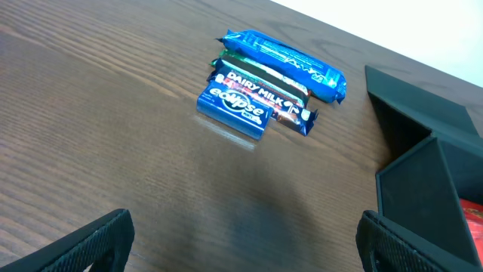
Direction to move the gripper sideways, toward the shiny blue foil packet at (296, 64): right.
Relative to the gripper, the blue wrapper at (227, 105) is on the left.
The shiny blue foil packet is the target; the vertical direction the blue wrapper needs to travel in the image is up.
